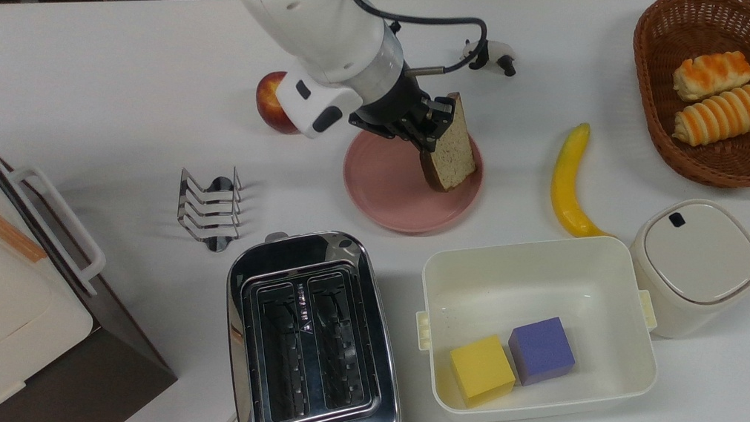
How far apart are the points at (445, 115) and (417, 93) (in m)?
0.044
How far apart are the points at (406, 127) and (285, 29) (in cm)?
23.2
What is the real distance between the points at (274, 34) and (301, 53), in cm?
2.8
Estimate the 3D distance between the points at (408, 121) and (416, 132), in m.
0.034
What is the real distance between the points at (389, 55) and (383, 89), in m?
0.033
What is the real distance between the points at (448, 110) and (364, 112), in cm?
9.7
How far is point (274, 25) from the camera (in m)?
0.529
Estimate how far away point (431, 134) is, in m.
0.768
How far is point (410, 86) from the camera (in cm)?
68.1
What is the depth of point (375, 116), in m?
0.683
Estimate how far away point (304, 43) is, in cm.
54.8
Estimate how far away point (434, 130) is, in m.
0.755
